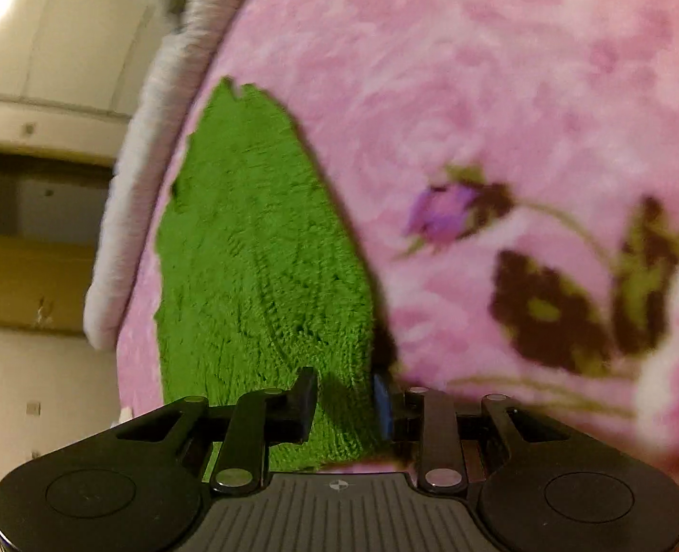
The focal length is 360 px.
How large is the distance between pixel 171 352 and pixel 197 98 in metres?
0.409

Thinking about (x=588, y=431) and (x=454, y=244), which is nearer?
(x=588, y=431)

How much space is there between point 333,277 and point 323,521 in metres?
0.148

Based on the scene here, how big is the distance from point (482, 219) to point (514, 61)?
75mm

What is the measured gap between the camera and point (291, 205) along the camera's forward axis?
0.760ft

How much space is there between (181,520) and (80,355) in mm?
2091

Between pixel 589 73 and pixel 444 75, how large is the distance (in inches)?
2.95

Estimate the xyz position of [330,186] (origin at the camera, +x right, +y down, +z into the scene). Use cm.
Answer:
(-0.6, -5.5, 21.5)

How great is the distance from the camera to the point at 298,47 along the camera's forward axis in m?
0.274

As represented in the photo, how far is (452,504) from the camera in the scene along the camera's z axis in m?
0.049

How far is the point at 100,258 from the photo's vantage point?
2.476 ft

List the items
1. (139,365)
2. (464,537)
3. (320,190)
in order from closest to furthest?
(464,537) → (320,190) → (139,365)

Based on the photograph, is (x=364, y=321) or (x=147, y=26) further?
(x=147, y=26)

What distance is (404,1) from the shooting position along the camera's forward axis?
0.177 m

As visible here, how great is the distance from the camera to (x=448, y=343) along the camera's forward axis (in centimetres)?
13.8

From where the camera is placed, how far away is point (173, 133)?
594 millimetres

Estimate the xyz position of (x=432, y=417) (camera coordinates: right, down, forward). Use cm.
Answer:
(2.3, 3.5, 8.3)

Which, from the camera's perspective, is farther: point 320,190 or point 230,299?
point 230,299

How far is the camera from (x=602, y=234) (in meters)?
0.093

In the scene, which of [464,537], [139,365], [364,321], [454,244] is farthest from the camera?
[139,365]

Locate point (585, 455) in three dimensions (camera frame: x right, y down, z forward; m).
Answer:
(0.051, 0.036, 0.054)

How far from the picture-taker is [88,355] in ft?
5.187

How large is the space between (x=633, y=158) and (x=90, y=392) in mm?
2087
